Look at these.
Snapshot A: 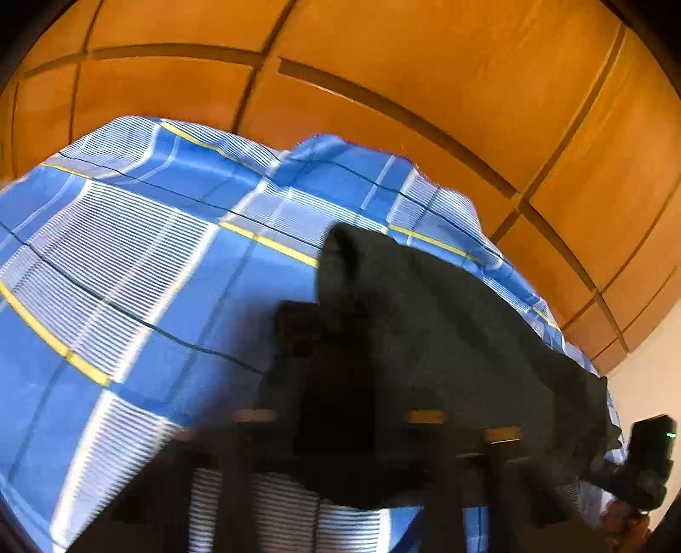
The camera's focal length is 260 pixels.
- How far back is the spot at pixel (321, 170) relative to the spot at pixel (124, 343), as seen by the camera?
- 0.201 m
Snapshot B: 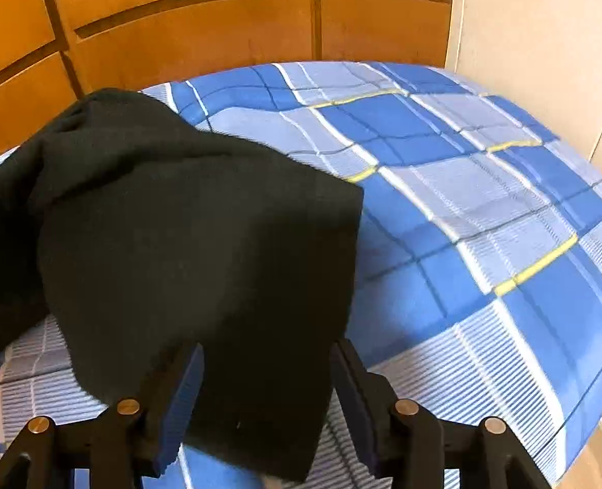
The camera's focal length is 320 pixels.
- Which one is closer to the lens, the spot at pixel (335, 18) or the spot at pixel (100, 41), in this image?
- the spot at pixel (100, 41)
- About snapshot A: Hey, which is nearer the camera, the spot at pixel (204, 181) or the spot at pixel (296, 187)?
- the spot at pixel (204, 181)
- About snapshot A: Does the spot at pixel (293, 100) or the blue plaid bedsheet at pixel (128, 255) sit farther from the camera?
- the spot at pixel (293, 100)
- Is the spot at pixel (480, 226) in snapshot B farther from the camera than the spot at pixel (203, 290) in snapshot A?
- yes
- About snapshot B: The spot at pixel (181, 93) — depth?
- 0.362 m
